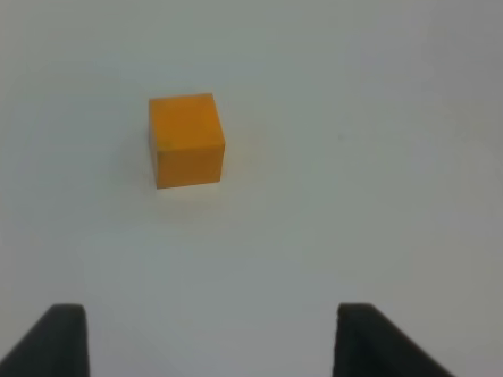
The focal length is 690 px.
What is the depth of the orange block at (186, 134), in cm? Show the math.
Actual size ≈ 5.3 cm
Edges: (182, 97), (192, 184)
Apparent size = √((192 - 182)² + (184 - 97)²) = 88 px
Depth = focal length × actual size / apparent size = 690 × 5.3 / 88 = 41.6 cm
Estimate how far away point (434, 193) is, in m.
0.426
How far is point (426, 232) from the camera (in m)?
0.409
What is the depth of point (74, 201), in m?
0.414
